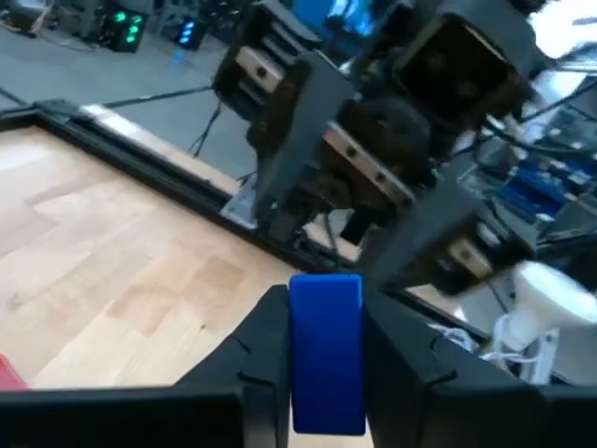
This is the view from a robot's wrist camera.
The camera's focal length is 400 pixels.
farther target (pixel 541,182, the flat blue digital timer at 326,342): pixel 541,182
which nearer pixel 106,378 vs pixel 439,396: pixel 439,396
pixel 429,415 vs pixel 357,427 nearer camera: pixel 429,415
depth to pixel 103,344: 30.5 cm
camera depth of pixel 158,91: 395.3 cm
